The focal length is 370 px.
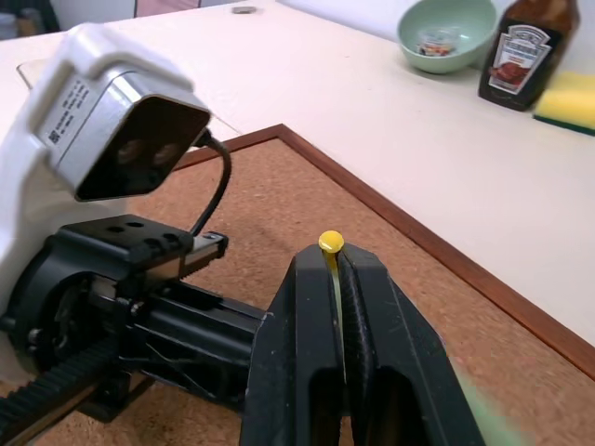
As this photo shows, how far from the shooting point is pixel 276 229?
26.0cm

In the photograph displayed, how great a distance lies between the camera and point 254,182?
0.301 meters

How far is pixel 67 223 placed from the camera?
0.374 ft

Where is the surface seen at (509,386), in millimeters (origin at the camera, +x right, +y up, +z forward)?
(109, -82, 181)

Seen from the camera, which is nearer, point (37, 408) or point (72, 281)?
point (37, 408)

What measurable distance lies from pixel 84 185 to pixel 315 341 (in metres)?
0.078

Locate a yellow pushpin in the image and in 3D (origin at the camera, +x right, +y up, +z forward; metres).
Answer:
[330, 242], at (0.010, -0.005, 0.095)

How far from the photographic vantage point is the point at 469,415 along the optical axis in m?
0.052

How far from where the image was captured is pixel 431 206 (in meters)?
0.301

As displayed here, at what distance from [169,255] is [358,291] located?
0.235ft

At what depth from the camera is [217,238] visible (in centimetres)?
16.7

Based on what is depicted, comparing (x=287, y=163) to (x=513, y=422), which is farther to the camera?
(x=287, y=163)

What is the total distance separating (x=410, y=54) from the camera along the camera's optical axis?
1.696ft

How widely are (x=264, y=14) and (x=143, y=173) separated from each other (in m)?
0.773

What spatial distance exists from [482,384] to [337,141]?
0.850 ft

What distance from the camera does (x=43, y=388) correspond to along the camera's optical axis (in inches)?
3.44

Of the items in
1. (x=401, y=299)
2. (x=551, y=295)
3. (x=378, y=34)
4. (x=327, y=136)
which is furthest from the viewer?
(x=378, y=34)

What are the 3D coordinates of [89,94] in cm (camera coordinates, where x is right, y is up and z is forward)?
(-5.2, 3.3, 9.3)
